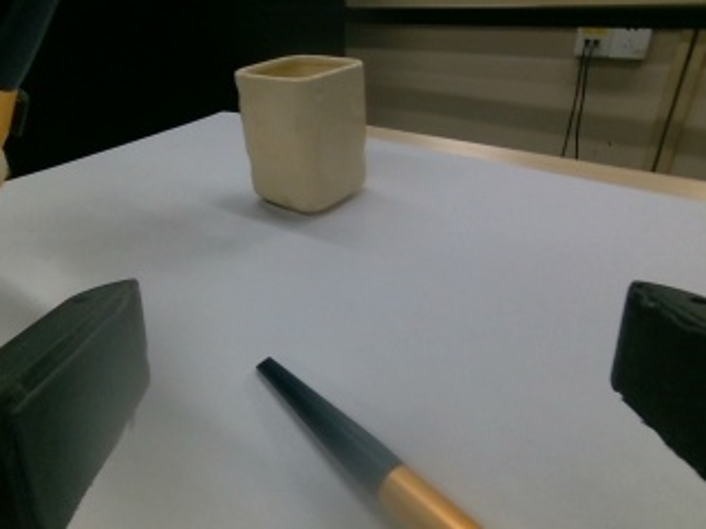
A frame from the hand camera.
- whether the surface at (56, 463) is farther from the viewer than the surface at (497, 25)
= no
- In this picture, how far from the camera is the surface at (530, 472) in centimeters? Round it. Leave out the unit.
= 19
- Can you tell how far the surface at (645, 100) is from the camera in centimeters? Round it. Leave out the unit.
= 128
